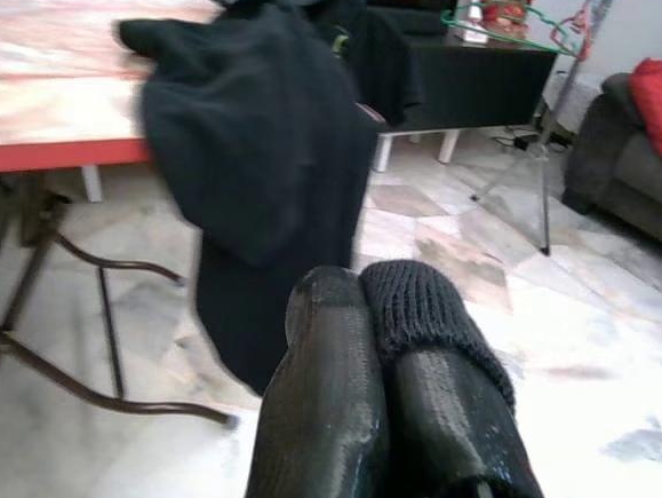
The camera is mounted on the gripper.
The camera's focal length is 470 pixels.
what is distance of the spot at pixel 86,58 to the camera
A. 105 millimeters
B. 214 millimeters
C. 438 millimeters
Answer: C
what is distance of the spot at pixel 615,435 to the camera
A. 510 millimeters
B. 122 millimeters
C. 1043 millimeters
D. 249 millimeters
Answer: C
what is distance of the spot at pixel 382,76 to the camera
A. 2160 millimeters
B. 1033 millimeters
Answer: B
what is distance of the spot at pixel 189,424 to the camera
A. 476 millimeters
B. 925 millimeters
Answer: B
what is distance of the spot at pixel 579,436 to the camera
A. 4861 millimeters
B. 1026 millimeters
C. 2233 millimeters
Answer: B
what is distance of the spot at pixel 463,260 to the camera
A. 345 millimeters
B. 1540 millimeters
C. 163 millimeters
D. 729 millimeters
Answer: B
